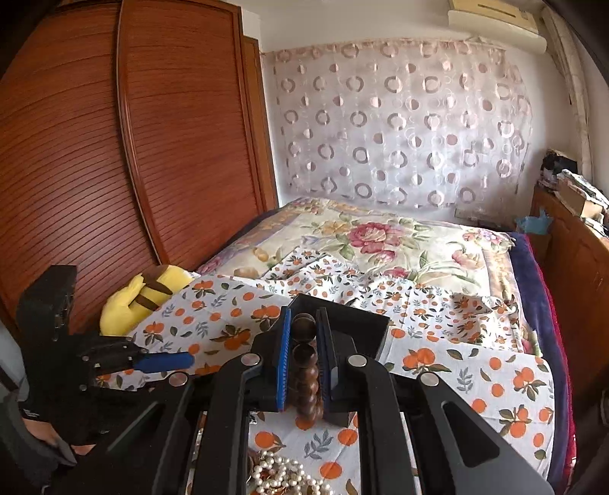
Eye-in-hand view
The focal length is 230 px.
What's the distance to the wooden wardrobe at 114,171 from the camera position?
(A) 24in
(B) 11in
A
What's the depth of pixel 261,328 in this frame?
(A) 7in
(B) 13in
B
Work out how far pixel 261,328 is from the wooden wardrobe at 114,171.
(A) 18in
(B) 11in
(C) 54in
(D) 32in
D
From the camera, how far is pixel 489,356?
(A) 37in
(B) 9in
(C) 18in
B
Which is at a greater distance from the camera, pixel 225,250 or pixel 406,69?
(A) pixel 406,69
(B) pixel 225,250
A
Tell me how far into the scene pixel 151,185 sits, measured from the camera.
(A) 56in
(B) 29in
B
